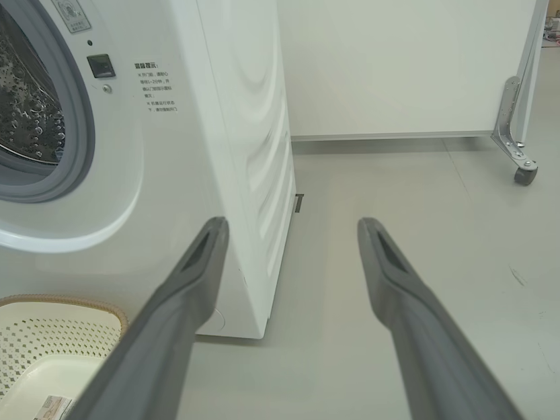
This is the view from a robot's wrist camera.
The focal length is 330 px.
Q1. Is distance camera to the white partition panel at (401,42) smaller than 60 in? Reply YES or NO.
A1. YES.

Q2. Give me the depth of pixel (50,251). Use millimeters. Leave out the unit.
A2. 484

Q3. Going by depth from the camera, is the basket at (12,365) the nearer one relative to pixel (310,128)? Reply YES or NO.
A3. YES.

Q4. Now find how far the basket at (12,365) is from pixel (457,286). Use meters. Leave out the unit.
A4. 0.846

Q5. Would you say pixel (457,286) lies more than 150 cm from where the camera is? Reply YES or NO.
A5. NO.

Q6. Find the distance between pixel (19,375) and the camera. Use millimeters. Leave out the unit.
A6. 565

